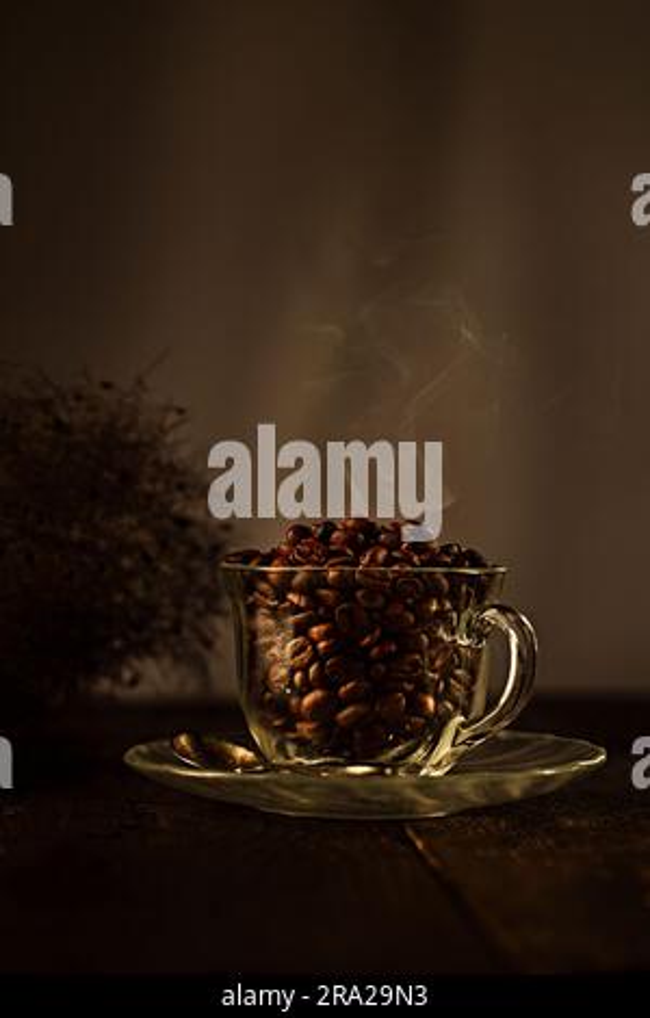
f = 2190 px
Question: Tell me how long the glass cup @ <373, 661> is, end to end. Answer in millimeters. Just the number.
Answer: 91

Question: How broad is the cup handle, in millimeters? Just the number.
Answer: 22

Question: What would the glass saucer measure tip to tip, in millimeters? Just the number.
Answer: 140

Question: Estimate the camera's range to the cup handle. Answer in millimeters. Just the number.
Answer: 678

